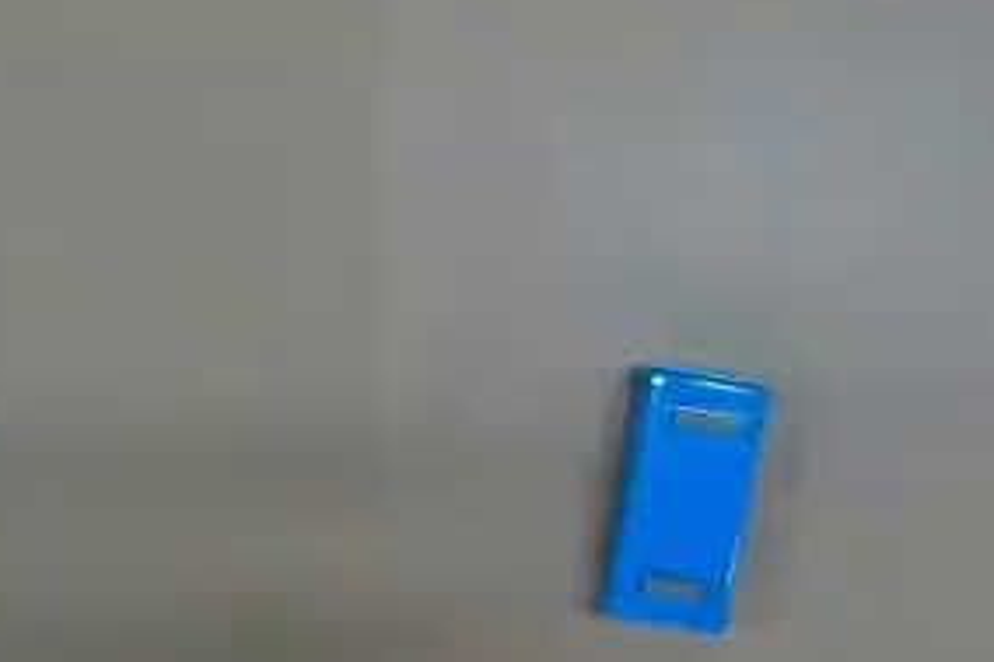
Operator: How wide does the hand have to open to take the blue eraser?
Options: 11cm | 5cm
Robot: 5cm
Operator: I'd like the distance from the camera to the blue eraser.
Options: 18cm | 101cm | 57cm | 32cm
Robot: 57cm
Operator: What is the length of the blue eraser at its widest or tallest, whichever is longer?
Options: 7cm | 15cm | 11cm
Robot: 11cm
